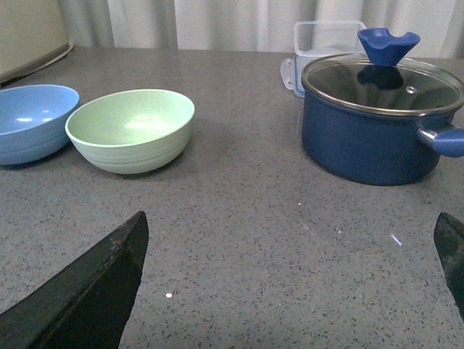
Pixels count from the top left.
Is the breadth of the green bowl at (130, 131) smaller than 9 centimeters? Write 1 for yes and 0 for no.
0
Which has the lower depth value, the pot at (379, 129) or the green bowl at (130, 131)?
The pot
